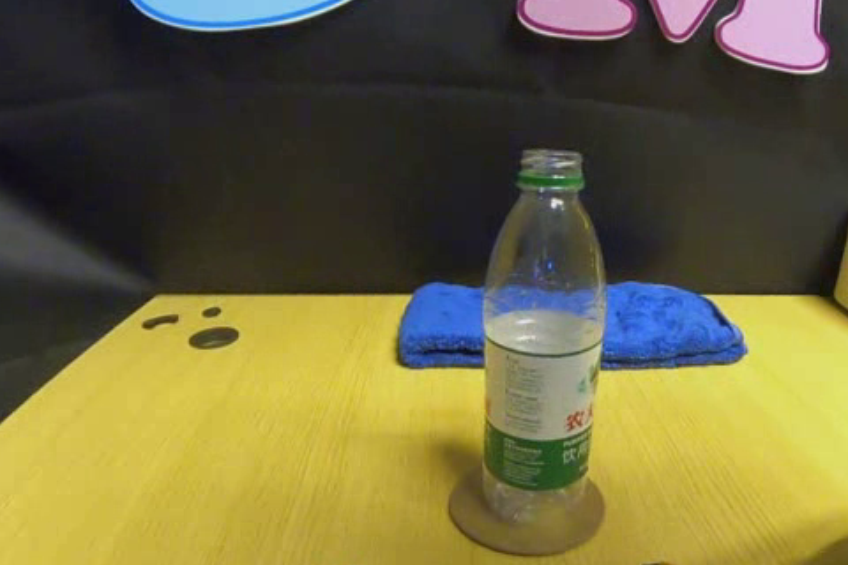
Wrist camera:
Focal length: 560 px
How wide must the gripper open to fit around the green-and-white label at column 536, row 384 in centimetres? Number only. 5.2
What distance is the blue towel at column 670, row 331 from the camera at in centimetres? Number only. 54.3
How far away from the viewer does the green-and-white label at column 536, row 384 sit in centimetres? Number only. 26.4
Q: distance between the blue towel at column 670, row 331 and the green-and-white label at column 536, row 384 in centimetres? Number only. 31.6
